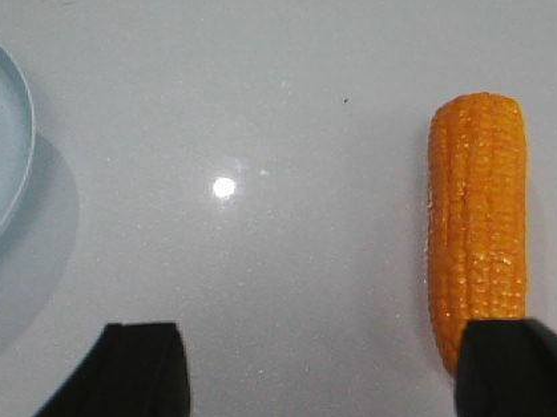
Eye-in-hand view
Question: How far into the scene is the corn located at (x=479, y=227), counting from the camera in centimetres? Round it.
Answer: Estimated at 27 cm.

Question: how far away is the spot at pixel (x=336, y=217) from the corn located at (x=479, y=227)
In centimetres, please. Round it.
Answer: It comes to 8 cm.

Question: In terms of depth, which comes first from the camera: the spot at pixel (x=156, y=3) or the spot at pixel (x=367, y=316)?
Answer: The spot at pixel (x=367, y=316) is nearer the lens.

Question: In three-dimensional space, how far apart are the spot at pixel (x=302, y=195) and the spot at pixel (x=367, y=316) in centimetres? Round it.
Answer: I'd say 7 cm.

